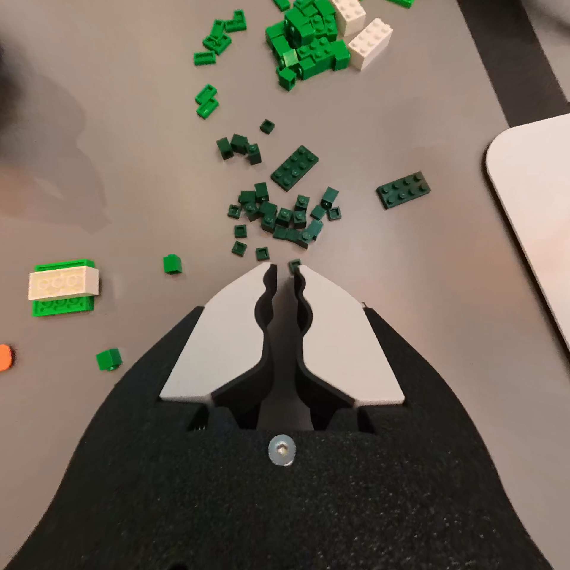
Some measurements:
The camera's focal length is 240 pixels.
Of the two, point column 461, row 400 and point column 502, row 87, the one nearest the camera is point column 461, row 400.
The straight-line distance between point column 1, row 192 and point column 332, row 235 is 0.229 meters.
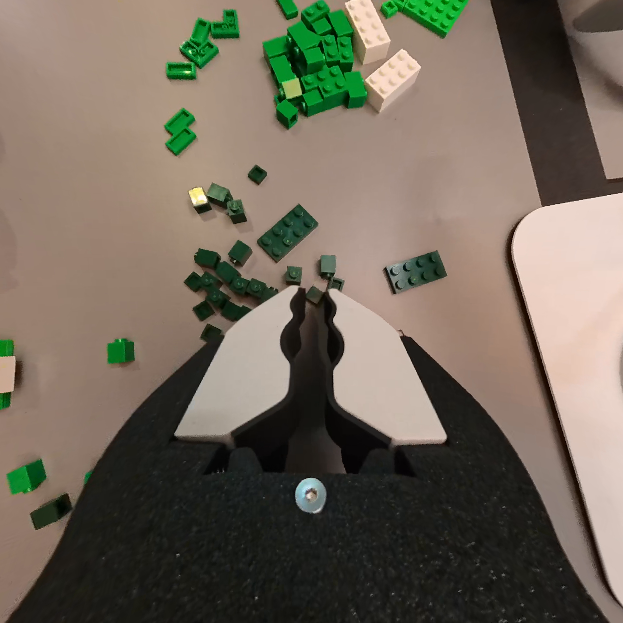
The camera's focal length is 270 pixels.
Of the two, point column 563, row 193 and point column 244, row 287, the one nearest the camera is point column 244, row 287.
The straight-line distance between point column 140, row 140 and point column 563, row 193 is 0.253 meters.
